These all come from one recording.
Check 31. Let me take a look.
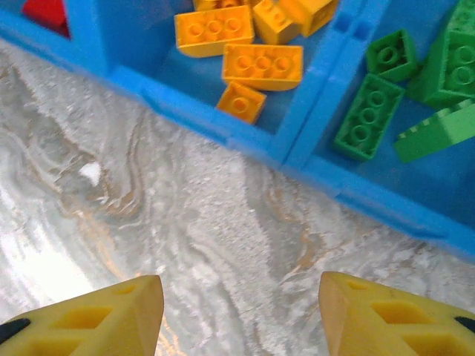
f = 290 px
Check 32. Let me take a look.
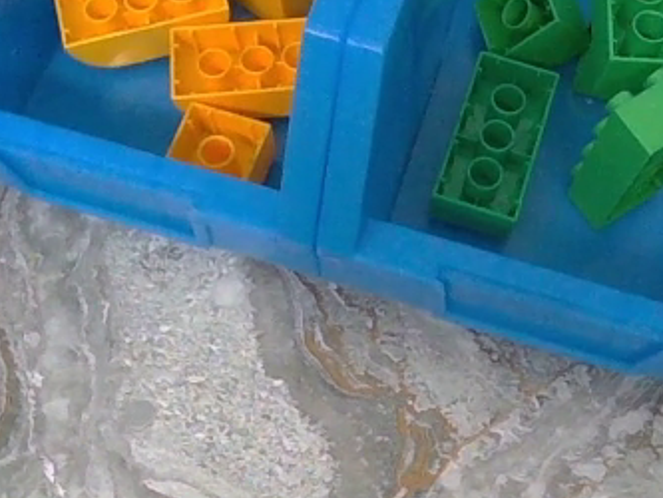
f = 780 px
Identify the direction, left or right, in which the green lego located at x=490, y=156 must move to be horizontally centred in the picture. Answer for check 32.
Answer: Left
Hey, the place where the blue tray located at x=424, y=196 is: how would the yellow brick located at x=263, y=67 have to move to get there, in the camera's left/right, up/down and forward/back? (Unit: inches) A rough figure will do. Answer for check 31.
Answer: Right 5 inches, down 4 inches, back 0 inches
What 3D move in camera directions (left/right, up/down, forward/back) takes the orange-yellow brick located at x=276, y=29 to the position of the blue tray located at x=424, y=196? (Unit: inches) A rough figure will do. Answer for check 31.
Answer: Right 5 inches, down 5 inches, forward 0 inches
